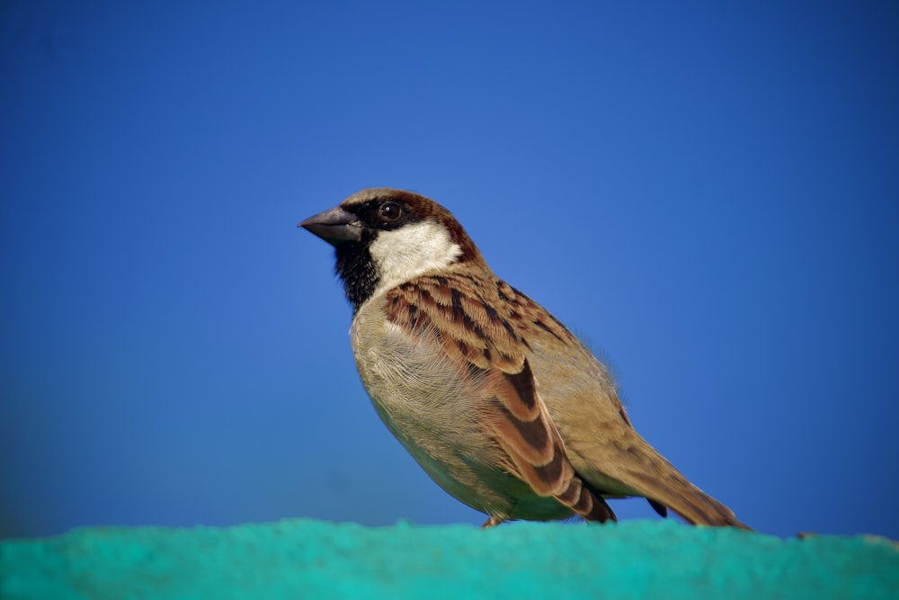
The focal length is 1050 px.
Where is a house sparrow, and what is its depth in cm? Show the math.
Location: (485, 375)
Edges: (324, 213), (744, 526)
Size in pixels = sqrt((744 - 324)^2 + (526 - 213)^2) = 524 px
Physical size: about 13.5 cm
Distance = focal length * physical size / size in pixels = 1050 * 13.5 / 524 = 27.1 cm
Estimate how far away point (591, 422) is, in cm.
26.5
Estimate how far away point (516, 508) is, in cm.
26.7
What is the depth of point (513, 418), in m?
0.26
